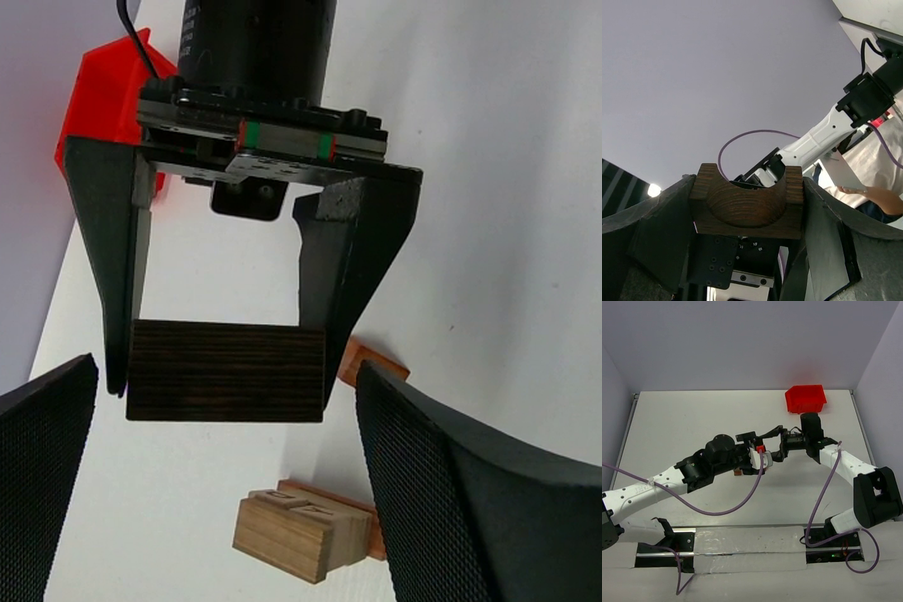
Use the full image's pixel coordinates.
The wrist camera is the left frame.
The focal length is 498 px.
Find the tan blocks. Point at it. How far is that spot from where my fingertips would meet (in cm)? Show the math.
Where the fingertips would meet: at (223, 366), depth ≈ 14.9 cm
Tan blocks: at (298, 534), depth ≈ 28.2 cm
Ahead = object depth - fingertip depth = 28.2 - 14.9 = 13.3 cm
Right of the fingertips ≈ 3.8 cm
Down from the fingertips ≈ 11.2 cm
Straight-line distance = √(ahead² + right² + down²) = √(13.3² + 3.8² + 11.2²) = 17.8 cm
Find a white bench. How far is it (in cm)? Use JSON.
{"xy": [511, 190], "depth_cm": 34.5}
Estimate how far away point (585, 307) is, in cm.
30.3
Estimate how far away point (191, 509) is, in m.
0.440
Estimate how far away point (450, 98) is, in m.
0.389
